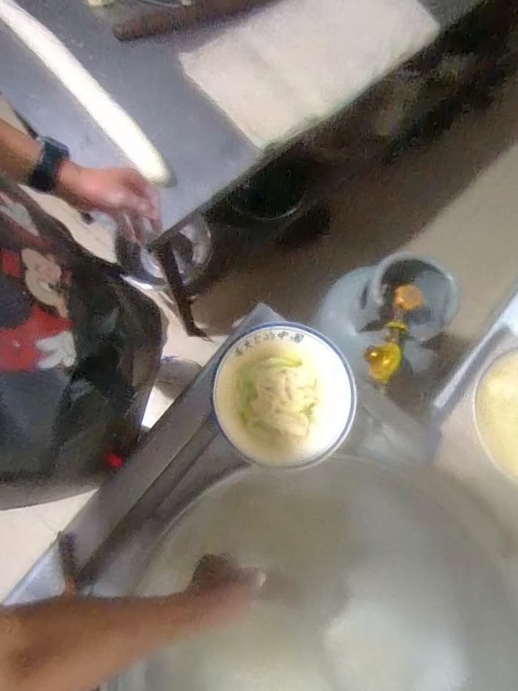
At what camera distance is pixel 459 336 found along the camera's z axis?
1532 mm

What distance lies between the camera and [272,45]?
90.5 cm

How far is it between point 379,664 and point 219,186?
3.009 ft

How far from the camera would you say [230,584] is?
1.940 ft

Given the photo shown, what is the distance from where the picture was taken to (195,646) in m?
0.80

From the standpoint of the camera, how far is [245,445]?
0.65 metres

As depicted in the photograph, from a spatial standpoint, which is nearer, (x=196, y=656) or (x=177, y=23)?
(x=196, y=656)

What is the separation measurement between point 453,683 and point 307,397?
542 millimetres

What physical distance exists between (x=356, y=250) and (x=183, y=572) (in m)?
1.06

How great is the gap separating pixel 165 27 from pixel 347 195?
2.192 ft

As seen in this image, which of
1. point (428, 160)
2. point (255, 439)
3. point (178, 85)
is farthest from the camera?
point (428, 160)

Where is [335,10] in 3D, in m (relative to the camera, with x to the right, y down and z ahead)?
(0.162, -0.711, 0.893)

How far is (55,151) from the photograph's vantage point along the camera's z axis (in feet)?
1.74

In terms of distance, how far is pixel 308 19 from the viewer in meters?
0.89

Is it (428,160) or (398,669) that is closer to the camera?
(398,669)

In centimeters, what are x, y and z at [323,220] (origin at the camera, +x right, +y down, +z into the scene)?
(20.5, -39.9, 135.8)

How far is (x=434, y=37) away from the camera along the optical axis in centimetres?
93.7

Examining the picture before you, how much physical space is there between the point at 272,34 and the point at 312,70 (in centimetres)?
11.2

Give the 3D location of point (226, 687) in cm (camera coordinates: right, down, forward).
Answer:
(-5.8, 61.0, 77.8)

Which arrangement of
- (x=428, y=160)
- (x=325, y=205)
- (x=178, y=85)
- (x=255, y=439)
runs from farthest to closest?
(x=325, y=205) > (x=428, y=160) > (x=178, y=85) > (x=255, y=439)

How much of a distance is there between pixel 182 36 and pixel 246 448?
35.21 inches

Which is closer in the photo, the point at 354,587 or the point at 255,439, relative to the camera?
the point at 255,439

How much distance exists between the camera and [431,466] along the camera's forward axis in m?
0.70
